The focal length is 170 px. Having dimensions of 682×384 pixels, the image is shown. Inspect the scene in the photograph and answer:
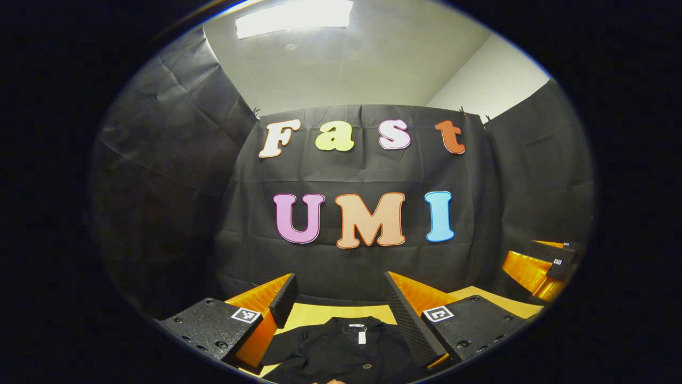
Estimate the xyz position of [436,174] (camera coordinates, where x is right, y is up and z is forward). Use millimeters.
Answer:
(482, 115, 747)

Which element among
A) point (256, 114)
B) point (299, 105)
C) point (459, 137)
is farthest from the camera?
point (299, 105)

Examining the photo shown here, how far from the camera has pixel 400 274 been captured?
68.3cm

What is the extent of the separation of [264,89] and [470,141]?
8.171 ft

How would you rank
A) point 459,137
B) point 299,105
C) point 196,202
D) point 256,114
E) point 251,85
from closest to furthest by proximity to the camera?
point 196,202 < point 459,137 < point 256,114 < point 251,85 < point 299,105

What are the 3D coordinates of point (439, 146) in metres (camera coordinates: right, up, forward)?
(0.534, 0.290, 0.765)

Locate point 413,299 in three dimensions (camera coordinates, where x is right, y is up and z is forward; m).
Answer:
(0.051, -0.084, 0.088)

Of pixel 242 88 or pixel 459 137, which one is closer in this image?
pixel 459 137

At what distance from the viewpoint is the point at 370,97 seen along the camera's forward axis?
6.229 ft

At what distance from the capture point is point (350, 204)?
2.602ft

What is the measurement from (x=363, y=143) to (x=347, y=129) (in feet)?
0.49

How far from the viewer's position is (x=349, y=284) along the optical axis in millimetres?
715

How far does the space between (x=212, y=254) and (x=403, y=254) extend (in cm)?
107.5

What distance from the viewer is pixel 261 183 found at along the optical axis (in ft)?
3.07

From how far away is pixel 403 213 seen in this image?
0.75 metres

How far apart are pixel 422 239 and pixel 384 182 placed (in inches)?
14.32

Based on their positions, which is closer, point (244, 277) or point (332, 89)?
point (244, 277)

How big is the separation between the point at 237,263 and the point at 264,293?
958 mm

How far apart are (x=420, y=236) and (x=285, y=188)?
0.75 metres

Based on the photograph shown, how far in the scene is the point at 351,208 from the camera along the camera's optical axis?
78.8cm

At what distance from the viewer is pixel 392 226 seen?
74.1cm

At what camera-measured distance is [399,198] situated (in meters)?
0.76

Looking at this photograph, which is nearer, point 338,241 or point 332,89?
point 338,241
